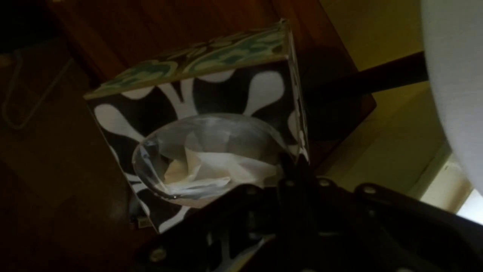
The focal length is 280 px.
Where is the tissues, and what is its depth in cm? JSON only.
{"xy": [234, 170], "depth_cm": 15.9}
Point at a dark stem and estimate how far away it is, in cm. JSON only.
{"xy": [392, 73], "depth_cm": 34.0}
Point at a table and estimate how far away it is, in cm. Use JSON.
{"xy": [181, 23], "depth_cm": 39.5}
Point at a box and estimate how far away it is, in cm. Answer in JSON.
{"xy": [205, 102], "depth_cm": 14.8}
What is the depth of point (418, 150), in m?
0.37
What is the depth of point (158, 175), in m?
0.17
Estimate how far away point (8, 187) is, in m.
0.73
